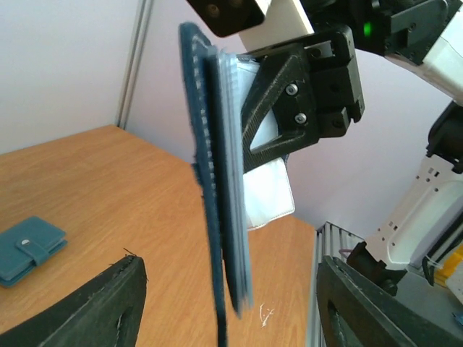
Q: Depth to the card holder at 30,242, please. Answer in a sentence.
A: The card holder at 30,242 sits about 41.3 cm away.
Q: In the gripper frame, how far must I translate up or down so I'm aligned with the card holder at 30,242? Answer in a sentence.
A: Shift 20.2 cm down.
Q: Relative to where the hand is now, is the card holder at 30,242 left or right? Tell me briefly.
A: Left, as far as I can tell.
